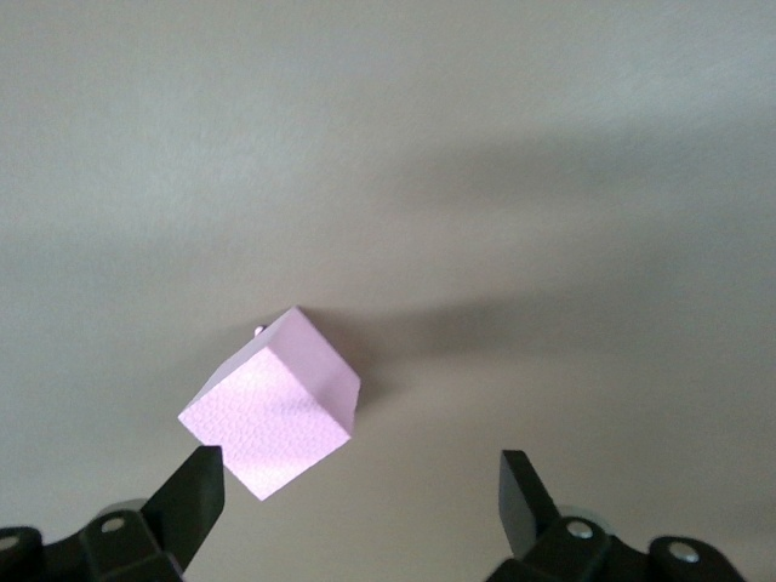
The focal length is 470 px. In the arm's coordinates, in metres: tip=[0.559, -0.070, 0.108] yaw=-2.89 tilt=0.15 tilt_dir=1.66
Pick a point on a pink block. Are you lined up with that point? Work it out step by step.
Pink block: at (272, 418)
Spot straight below the gripper: (378, 355)
Error right in the picture ≈ -0.046 m
Error up in the picture ≈ -0.008 m
Picture right, in the arm's axes = (cos(yaw), sin(yaw)) = (cos(-2.89), sin(-2.89)) = (-0.969, -0.249)
Picture up, in the arm's axes = (-sin(yaw), cos(yaw)) = (0.249, -0.969)
Move = error right × picture right + error up × picture up = -0.046 × (-0.969, -0.249) + (-0.008) × (0.249, -0.969) = (0.043, 0.019) m
New position = tip + move = (0.559, -0.070) + (0.043, 0.019) = (0.602, -0.051) m
Distance to move = √(0.043² + 0.019²) = 0.047 m
Lined up (within 0.02 m)? 0.047 ≥ 0.02, so no
